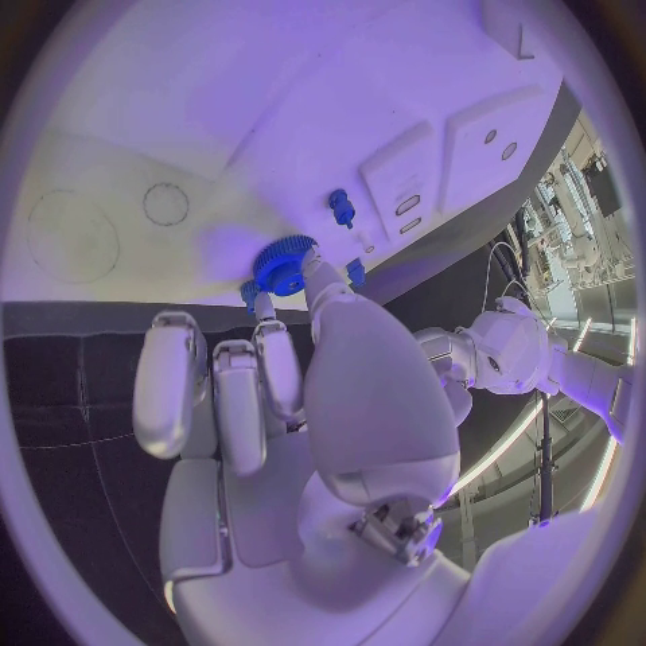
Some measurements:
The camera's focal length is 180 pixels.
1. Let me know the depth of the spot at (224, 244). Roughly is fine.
11 centimeters
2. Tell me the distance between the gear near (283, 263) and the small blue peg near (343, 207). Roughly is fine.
6 centimeters
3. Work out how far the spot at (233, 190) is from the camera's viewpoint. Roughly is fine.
8 centimeters
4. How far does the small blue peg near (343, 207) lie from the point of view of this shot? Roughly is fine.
11 centimeters
